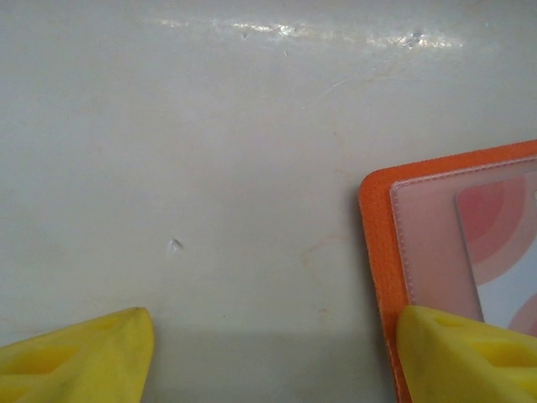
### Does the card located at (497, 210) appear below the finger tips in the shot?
No.

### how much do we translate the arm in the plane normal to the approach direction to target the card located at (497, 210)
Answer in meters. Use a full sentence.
The alignment correction needed for the card located at (497, 210) in the gripper frame is 0.068 metres right and 0.026 metres up.

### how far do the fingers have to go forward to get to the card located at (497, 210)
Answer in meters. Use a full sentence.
The fingertips would draw even with the card located at (497, 210) after a forward move of 0.019 metres.

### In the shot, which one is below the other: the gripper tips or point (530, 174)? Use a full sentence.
In the shot, the gripper tips are below point (530, 174).

